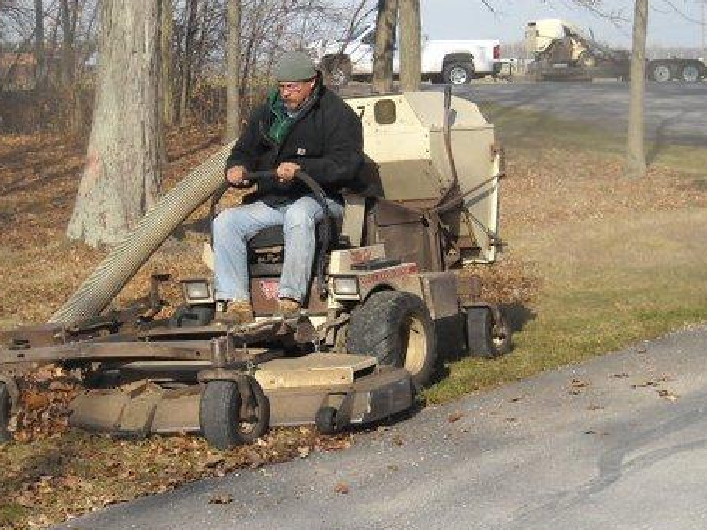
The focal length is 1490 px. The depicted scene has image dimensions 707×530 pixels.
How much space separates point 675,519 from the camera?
675cm

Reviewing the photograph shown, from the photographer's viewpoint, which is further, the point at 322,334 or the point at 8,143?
the point at 8,143

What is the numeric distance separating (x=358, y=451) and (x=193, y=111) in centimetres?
2705

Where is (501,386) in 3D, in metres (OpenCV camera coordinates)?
(1.01, 0.83, 10.26)

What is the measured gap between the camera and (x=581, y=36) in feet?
174

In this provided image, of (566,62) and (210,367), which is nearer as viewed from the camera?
(210,367)

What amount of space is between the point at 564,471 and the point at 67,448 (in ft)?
9.76

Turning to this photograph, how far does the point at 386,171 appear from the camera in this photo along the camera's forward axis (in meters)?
11.3

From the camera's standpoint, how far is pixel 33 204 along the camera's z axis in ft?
79.6

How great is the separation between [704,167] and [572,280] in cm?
1220

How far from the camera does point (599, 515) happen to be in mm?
6875

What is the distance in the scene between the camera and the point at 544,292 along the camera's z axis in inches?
588

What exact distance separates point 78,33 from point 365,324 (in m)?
32.4

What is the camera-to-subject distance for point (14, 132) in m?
35.4

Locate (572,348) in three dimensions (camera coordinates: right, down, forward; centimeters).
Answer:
(170, 65, 1166)

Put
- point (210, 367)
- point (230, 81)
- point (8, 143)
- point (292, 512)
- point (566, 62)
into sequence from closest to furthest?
point (292, 512) < point (210, 367) < point (230, 81) < point (8, 143) < point (566, 62)

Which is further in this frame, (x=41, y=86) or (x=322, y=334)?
(x=41, y=86)

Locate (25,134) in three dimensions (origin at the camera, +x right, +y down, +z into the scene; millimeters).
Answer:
(-7775, -3096, 34928)

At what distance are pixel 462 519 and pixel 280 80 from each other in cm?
387

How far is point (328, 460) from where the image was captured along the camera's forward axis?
8.16 meters

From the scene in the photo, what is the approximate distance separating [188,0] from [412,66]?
515 inches

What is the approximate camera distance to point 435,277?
34.6 feet

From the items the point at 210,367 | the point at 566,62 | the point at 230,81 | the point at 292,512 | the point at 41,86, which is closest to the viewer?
the point at 292,512
